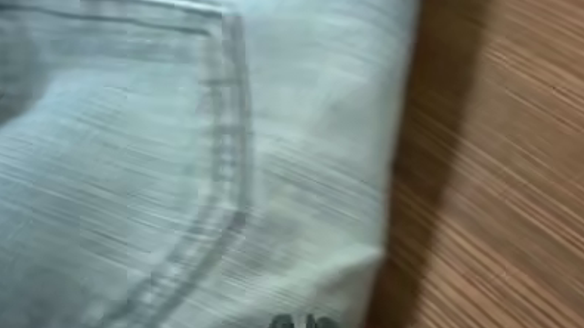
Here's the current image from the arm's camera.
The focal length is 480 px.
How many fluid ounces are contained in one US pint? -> 16 US fluid ounces
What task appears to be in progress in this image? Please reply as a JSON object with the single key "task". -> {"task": "handling a garment"}
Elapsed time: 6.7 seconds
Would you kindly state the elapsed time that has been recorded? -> The elapsed time is 6.7 seconds.
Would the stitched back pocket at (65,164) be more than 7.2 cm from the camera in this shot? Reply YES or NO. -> YES
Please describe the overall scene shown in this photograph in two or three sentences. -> A pale blue garment with a stitched pocket lies on a brown, wood-grained surface. The image is blurred by motion, and small dark tips are visible at the bottom edge.
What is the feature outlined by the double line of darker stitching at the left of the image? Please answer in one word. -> Pocket
